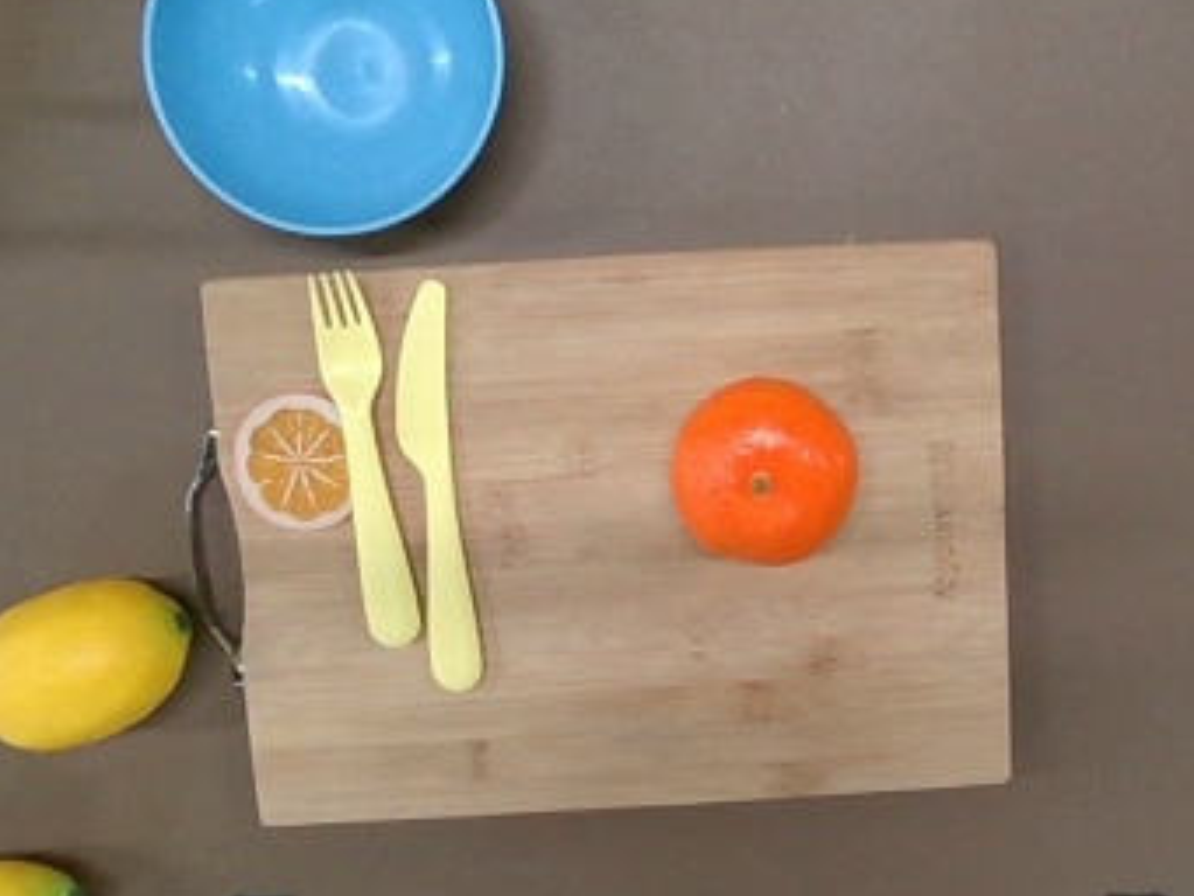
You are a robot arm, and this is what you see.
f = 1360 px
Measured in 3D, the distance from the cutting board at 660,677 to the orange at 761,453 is 12.8 centimetres.
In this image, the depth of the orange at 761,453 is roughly 51.5 centimetres.
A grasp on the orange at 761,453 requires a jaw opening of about 7.0 centimetres.
